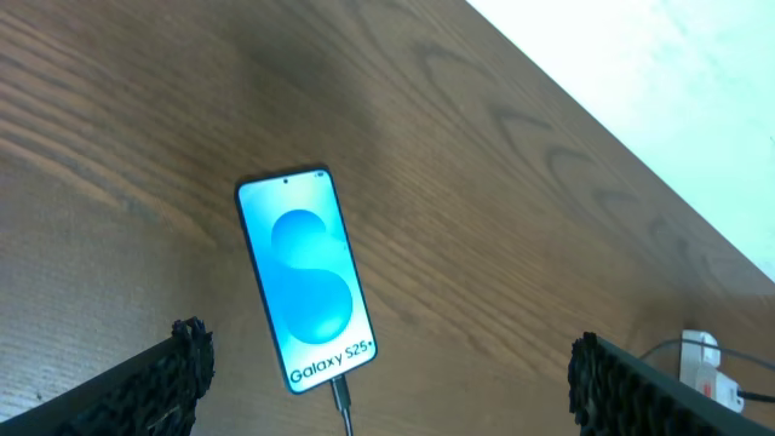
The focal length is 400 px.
Compute the lateral displacement of the phone at (288, 210) from the center of the fingertips.
=> 0.075 metres to the left
how far in front of the tool tip is the phone at (288, 210), along the approach
=> 0.194 metres
